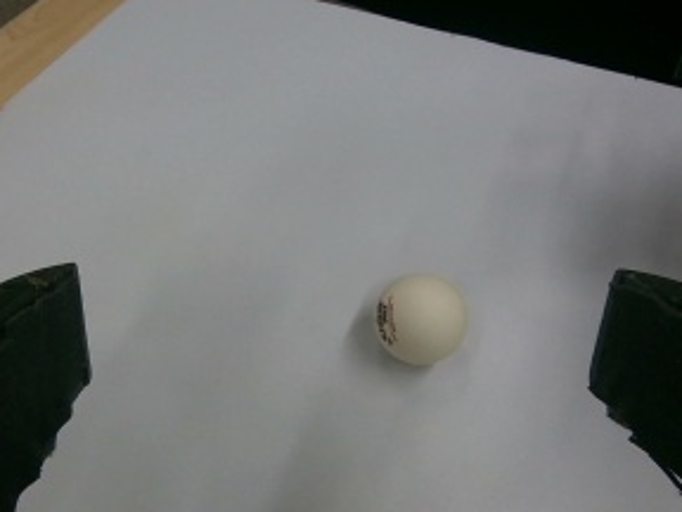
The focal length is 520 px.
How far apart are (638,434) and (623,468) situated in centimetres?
17.6

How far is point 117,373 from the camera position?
0.225 metres

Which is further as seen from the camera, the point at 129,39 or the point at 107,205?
the point at 129,39

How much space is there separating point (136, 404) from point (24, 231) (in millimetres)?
124

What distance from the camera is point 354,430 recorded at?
0.220m

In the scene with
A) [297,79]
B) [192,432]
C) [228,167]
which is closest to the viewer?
[192,432]

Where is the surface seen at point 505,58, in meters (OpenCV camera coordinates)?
(0.114, -0.139, 0.375)

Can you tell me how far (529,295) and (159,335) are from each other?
7.18 inches

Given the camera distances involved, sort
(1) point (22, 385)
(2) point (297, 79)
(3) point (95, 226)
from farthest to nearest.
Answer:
(2) point (297, 79), (3) point (95, 226), (1) point (22, 385)

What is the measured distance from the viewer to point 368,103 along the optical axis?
34.0 cm

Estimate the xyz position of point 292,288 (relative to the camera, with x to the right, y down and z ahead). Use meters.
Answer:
(-0.025, 0.016, 0.257)

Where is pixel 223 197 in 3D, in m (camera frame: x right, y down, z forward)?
(-0.067, -0.033, 0.288)

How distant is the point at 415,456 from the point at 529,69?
0.278 metres

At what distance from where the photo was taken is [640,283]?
76 mm

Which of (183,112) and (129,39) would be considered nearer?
(183,112)

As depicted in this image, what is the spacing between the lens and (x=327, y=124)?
327mm

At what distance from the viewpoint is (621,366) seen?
0.077 metres

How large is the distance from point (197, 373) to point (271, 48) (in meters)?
0.246

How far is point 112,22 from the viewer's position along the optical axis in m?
0.379

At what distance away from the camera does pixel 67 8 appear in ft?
1.384

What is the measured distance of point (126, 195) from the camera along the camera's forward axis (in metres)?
0.285

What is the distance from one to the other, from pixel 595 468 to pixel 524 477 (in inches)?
1.20

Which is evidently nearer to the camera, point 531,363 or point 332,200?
point 531,363
